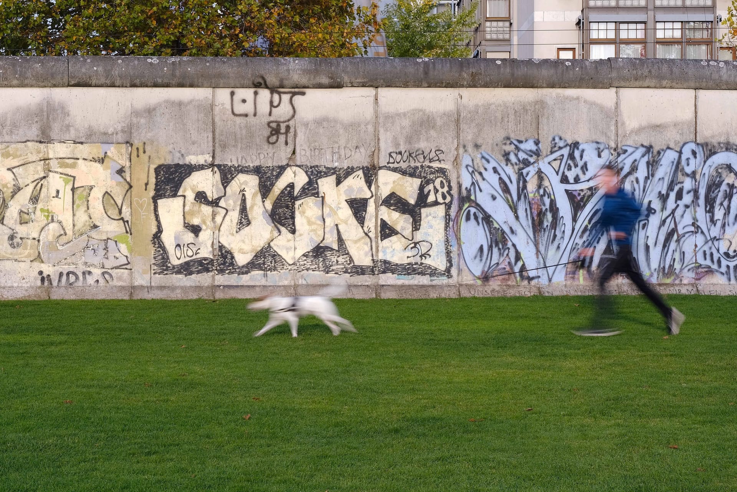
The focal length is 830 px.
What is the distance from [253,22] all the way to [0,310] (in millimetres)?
11619

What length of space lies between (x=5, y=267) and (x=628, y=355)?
925 cm

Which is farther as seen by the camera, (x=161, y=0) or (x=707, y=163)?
(x=161, y=0)

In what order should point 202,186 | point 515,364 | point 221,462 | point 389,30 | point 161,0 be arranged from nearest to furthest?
point 221,462, point 515,364, point 202,186, point 161,0, point 389,30

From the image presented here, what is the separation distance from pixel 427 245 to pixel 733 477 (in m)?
8.32

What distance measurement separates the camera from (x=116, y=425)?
565 cm

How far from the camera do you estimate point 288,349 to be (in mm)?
8461

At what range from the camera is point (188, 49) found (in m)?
20.2

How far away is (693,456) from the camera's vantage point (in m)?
4.93

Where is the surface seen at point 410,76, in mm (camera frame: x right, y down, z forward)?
(641, -2586, 12617)

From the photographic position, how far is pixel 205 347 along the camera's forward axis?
341 inches

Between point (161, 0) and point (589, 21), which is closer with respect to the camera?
point (161, 0)

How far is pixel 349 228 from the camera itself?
12.6 meters

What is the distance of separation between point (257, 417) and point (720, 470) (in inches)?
119

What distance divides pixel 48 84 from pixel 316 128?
4.08 metres

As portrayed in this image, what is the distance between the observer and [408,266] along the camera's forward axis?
12.7m

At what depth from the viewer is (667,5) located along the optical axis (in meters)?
41.1

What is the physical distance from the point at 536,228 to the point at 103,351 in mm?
6957

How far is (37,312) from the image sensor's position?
36.8ft

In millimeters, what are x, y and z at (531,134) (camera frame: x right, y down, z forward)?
(2511, -1717, 12773)

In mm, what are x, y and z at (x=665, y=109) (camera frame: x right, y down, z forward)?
(4604, -2110, 12820)

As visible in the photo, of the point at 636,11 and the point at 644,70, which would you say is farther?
the point at 636,11

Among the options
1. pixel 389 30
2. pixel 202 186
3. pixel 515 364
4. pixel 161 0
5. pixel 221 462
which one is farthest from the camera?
pixel 389 30
